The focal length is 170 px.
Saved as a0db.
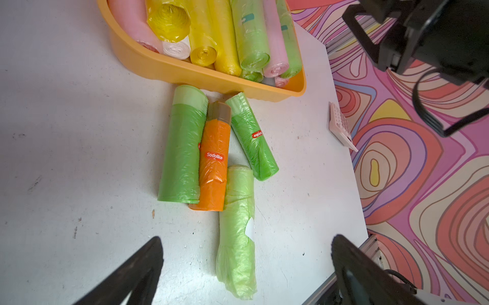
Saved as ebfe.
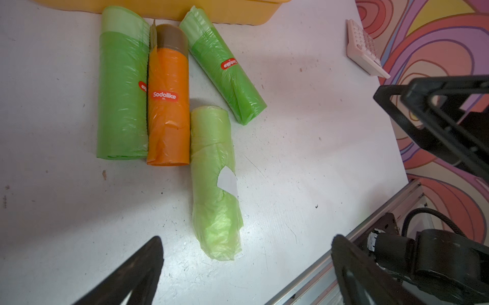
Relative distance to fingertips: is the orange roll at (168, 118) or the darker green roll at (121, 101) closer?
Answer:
The orange roll — that one's closer.
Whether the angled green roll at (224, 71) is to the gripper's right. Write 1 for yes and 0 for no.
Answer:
0
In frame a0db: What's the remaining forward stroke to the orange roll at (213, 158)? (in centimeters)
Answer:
About 14.0 cm along the axis.
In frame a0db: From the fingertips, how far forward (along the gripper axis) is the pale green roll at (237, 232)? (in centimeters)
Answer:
The pale green roll at (237, 232) is 9.3 cm ahead.
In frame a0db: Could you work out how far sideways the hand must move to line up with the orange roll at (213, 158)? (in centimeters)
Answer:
Something like 4.2 cm left.
